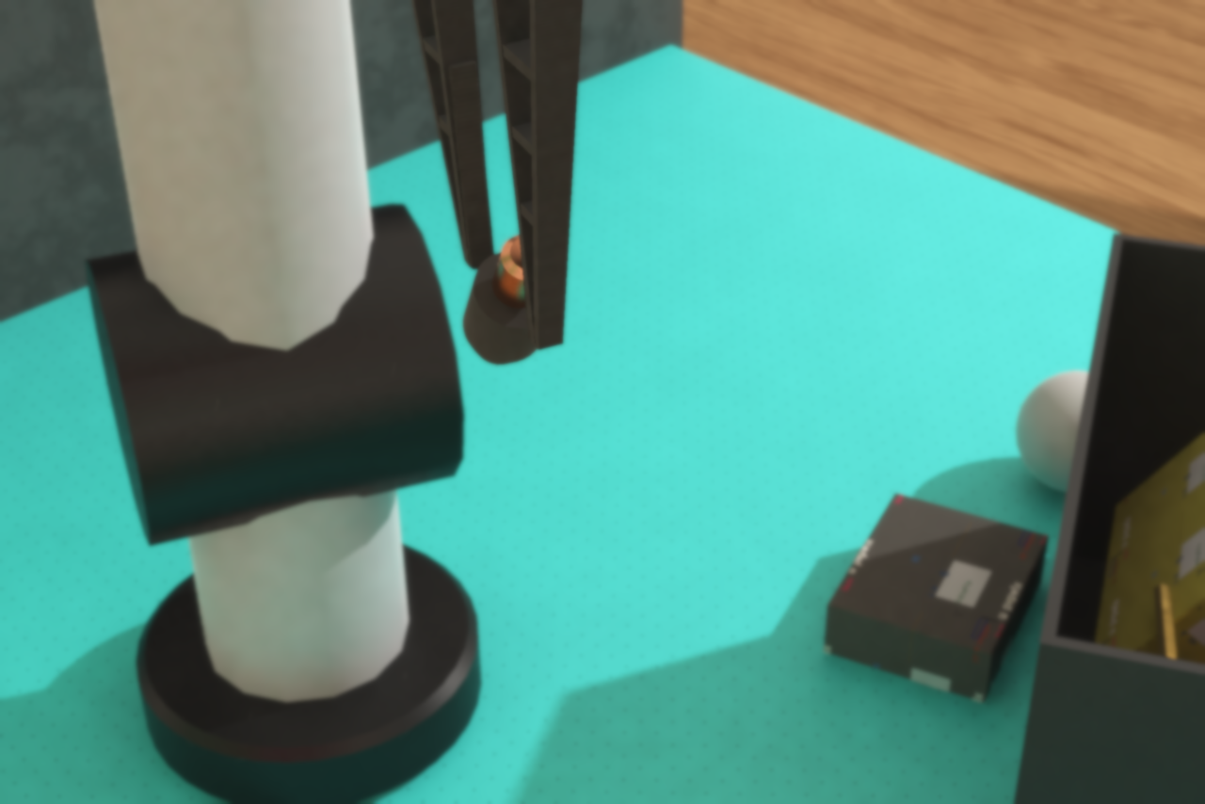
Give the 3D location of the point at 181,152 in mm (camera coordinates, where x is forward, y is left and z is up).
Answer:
(614, 137, 81)

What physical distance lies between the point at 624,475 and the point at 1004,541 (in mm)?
191

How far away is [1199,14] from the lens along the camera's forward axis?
3.024 meters

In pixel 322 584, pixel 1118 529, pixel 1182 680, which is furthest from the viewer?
pixel 1118 529

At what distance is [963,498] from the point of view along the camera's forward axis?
90.6 cm

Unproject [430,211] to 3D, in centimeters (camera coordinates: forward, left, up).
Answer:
(114.3, 10.4, 11.6)

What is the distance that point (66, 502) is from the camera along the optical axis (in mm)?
910

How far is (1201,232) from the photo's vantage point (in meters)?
2.453

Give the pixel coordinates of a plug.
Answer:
(499, 309)

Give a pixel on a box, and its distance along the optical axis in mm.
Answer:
(936,596), 804 mm

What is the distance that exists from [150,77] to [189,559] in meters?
0.327

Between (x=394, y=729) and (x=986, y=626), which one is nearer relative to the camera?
(x=394, y=729)

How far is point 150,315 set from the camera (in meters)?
0.649

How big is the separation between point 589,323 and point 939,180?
270 mm

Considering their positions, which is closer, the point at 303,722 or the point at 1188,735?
the point at 1188,735

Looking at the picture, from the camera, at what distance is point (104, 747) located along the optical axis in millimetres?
775

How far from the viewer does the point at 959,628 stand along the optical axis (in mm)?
788

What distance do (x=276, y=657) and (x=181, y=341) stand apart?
15.0cm

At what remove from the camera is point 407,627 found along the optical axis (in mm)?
782
